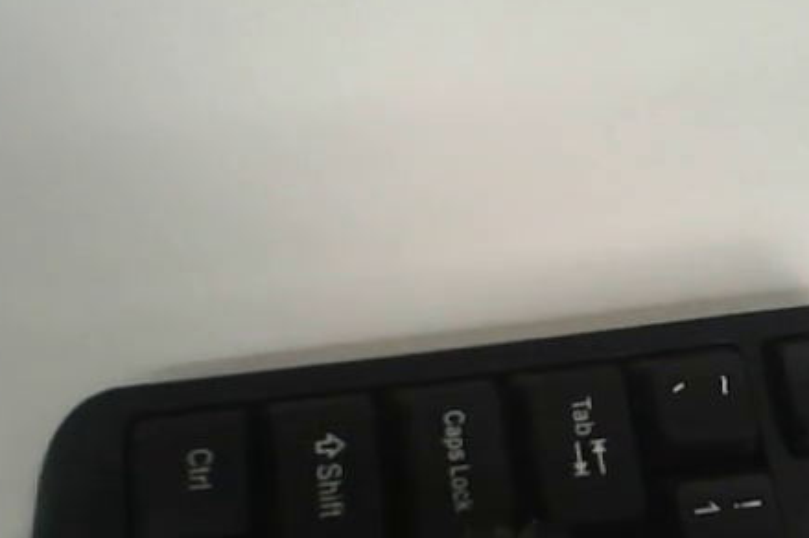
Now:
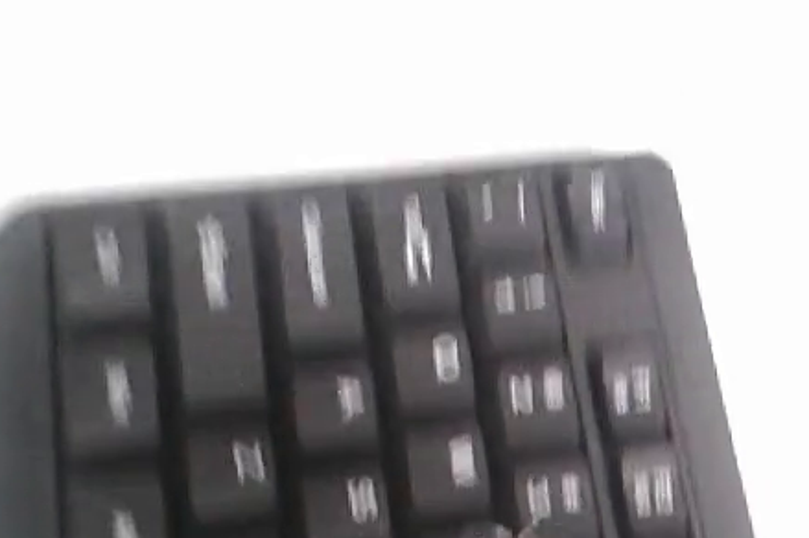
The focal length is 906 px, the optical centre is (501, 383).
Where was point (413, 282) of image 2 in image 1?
[586, 496]
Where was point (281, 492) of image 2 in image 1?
out of view
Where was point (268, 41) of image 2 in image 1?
[391, 176]
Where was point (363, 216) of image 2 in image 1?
[518, 406]
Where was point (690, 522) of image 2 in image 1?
out of view
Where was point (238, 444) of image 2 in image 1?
out of view
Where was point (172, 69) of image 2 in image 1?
[279, 217]
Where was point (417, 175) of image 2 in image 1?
[583, 347]
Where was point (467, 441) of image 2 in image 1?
out of view
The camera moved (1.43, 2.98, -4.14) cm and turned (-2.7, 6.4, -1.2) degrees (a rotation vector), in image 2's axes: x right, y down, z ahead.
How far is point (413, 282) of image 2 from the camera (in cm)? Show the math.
Match in image 1: (586, 496)
Lens distortion: small
With the camera's turn undone = (586, 496) rotated by (2.7, -6.4, 1.2) degrees = (482, 453)
Parallax in y = 453 - 282 = 171 px
Pixels from centre = 453 - 383 = 70 px
Depth = (focal length × move down - pixels from centre × move ahead) / parallax = (906 × 2.98 - 70 × (-4.14)) / 171 = (2699.88 - (-289.8)) / 171 = 2989.68 / 171 = 17.5 cm
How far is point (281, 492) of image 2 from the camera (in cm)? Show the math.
Match in image 1: out of view, so can't triangulate
Depth ≈ 16.3 cm
